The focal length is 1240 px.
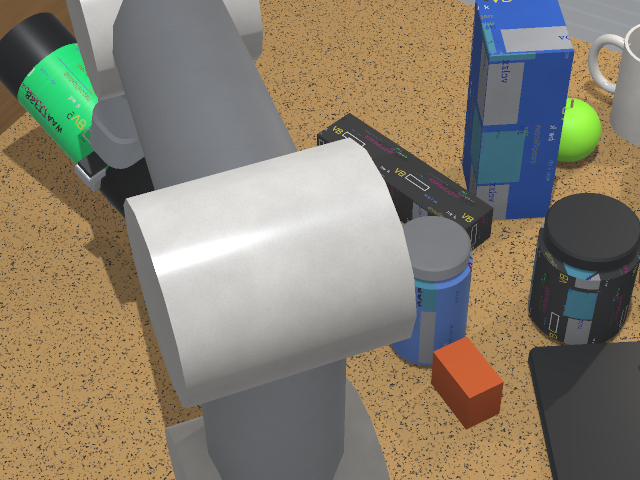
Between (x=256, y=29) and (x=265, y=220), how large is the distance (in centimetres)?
30.7

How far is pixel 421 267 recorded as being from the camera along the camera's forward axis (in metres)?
0.946

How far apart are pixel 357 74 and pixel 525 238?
281mm

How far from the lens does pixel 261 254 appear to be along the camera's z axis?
1.872ft

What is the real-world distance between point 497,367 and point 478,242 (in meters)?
0.137

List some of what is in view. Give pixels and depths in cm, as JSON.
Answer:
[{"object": "jar", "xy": [584, 268], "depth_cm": 97.3}, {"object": "mug", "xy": [626, 84], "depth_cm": 117.9}]

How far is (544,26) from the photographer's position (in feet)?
3.375

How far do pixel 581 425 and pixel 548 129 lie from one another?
0.258m

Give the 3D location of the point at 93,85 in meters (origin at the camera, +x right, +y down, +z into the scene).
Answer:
(-0.162, -0.110, 0.884)

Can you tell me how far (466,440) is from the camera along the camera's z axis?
0.982 metres

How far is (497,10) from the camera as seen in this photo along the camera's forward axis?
1.045 metres

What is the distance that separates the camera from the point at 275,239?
57.4 cm

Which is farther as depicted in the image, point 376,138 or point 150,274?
point 376,138

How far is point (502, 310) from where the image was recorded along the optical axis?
1.073 meters

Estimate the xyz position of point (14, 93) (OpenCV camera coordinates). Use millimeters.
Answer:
(-270, -129, 1093)

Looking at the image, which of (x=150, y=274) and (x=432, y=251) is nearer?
(x=150, y=274)

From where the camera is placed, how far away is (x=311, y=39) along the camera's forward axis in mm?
1339
